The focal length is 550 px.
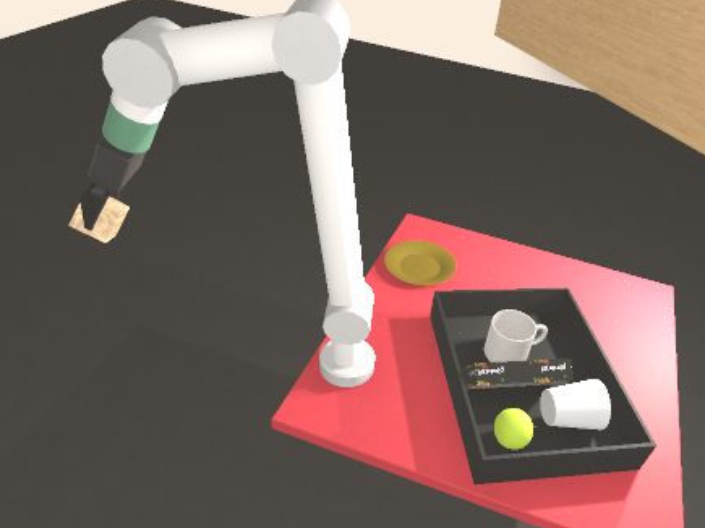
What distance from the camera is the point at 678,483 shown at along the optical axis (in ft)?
2.832

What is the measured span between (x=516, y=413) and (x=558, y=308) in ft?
1.236

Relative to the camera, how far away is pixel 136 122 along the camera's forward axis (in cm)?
74.3

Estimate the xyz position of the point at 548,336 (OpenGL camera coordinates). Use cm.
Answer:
(42.1, -15.4, -113.0)

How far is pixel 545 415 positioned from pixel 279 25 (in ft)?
2.446

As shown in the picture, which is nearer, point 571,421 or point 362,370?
point 571,421

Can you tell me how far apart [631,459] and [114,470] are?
1.648 meters

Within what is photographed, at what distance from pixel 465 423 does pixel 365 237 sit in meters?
2.099

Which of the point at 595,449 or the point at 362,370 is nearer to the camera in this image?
the point at 595,449

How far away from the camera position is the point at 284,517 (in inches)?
68.04

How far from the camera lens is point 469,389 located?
1.011 meters

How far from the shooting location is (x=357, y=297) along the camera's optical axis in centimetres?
90.6

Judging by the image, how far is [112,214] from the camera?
86.6 centimetres

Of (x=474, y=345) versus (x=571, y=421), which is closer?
(x=571, y=421)

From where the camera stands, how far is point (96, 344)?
7.540ft

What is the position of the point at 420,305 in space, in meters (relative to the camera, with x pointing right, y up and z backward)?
(0.152, -0.092, -1.198)

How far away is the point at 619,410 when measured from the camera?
3.065 feet

